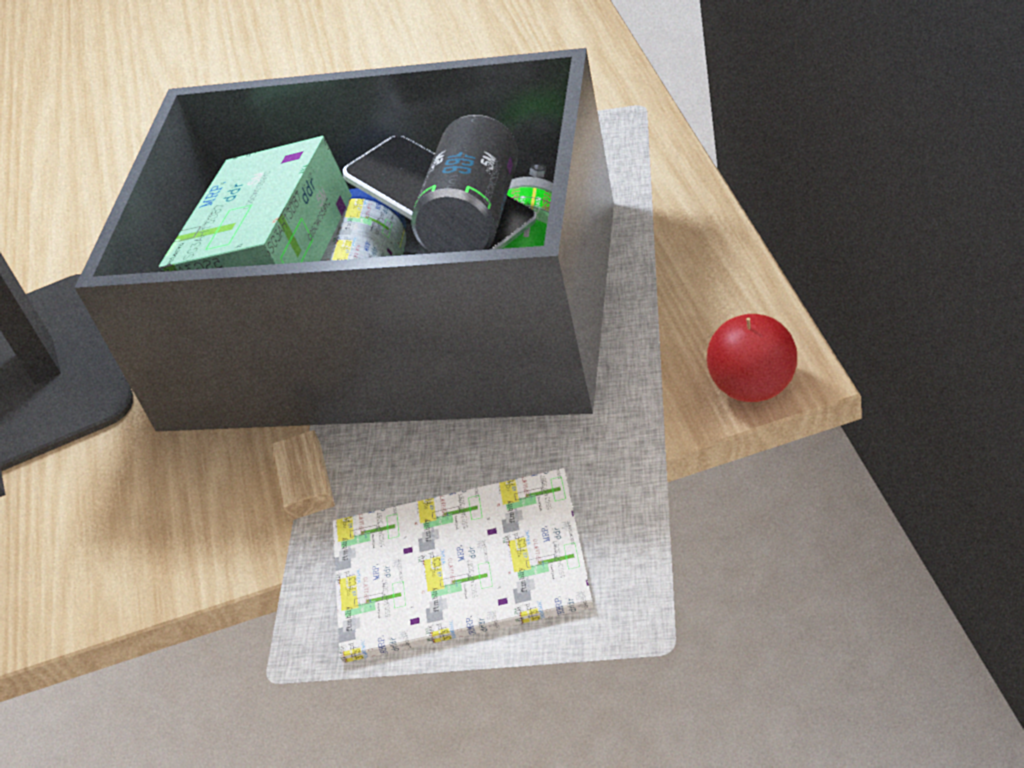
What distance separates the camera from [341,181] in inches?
48.12

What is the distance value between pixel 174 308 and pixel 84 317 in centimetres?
26.6

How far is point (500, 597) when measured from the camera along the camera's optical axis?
1000 millimetres

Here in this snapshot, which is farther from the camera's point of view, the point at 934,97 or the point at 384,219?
the point at 934,97

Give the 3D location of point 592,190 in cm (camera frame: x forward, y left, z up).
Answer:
(116.7, -6.7, 16.2)

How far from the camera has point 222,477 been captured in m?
1.147

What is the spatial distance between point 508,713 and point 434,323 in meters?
1.093

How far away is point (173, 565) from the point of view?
1.092 meters

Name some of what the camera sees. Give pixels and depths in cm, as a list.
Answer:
- box [265,211]: 112.3 cm
- can [466,186]: 106.2 cm

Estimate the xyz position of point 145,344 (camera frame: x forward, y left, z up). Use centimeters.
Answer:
(111.7, 29.3, 3.2)

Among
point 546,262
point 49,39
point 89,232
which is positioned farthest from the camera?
point 49,39

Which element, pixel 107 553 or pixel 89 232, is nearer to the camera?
pixel 107 553

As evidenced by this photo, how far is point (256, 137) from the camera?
126.8 centimetres

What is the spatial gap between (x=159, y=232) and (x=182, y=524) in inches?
10.15

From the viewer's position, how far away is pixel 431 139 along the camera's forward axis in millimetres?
1246

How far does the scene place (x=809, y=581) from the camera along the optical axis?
6.814 feet

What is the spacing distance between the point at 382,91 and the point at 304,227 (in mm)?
155

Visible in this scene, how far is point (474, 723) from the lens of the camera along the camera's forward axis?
202.0cm
